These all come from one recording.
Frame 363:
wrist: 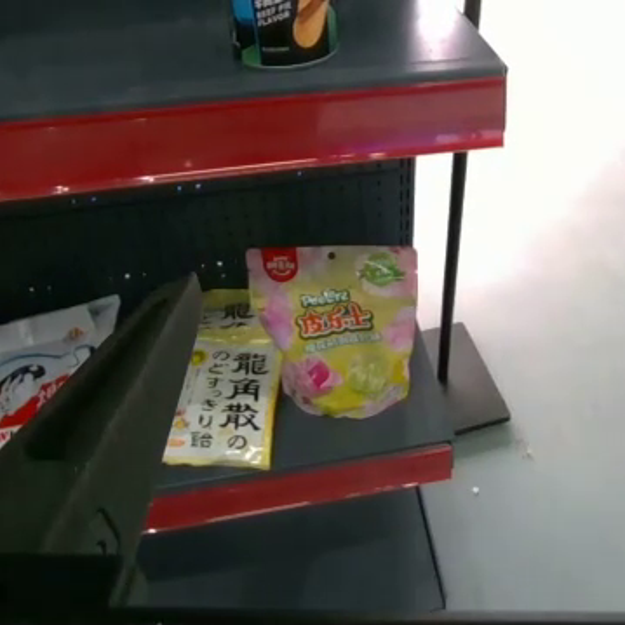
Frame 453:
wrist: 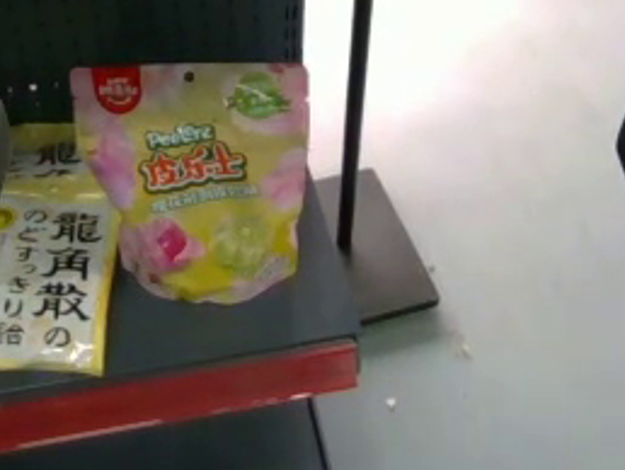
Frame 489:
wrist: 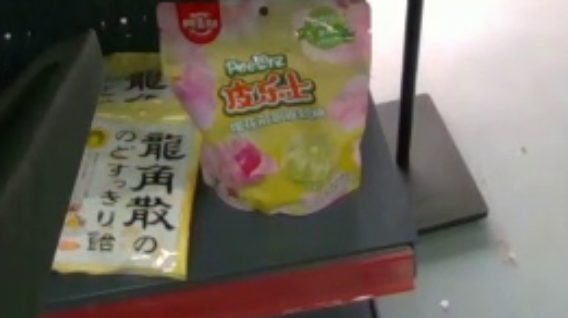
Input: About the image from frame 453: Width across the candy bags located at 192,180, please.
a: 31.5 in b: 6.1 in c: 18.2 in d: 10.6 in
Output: b
